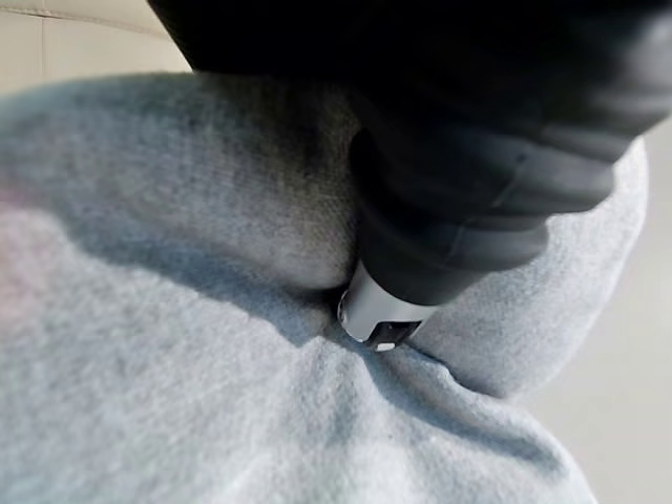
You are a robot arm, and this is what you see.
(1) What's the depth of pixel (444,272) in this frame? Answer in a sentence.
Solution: In this image, the depth of pixel (444,272) is roughly 7.1 centimeters.
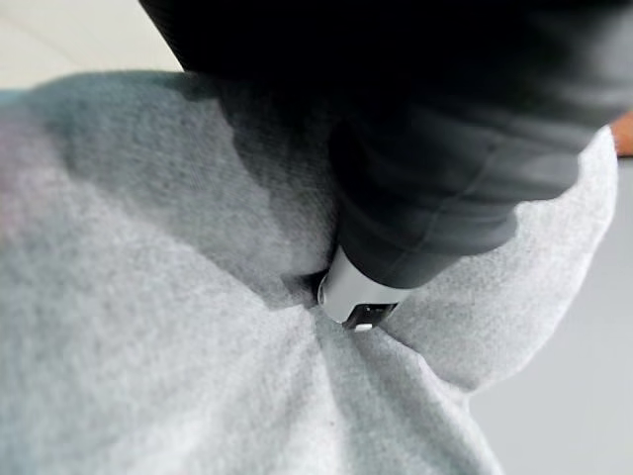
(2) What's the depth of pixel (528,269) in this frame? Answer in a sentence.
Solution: In this image, the depth of pixel (528,269) is roughly 8.9 centimeters.
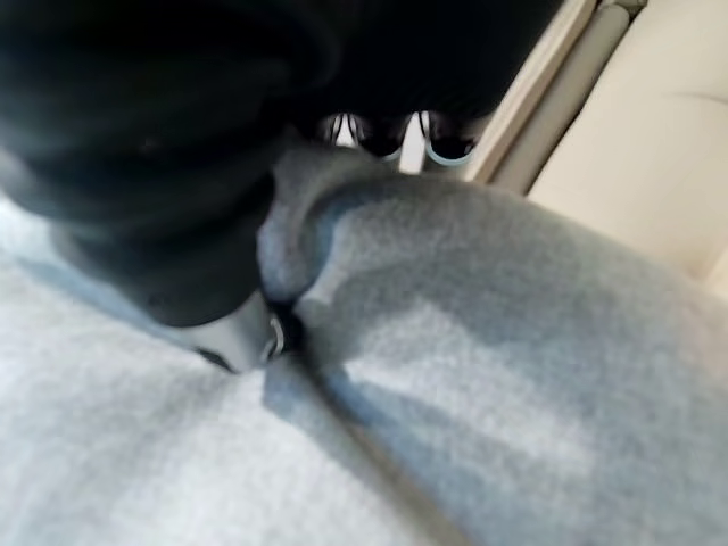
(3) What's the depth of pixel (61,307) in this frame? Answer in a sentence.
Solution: In this image, the depth of pixel (61,307) is roughly 9.2 centimeters.
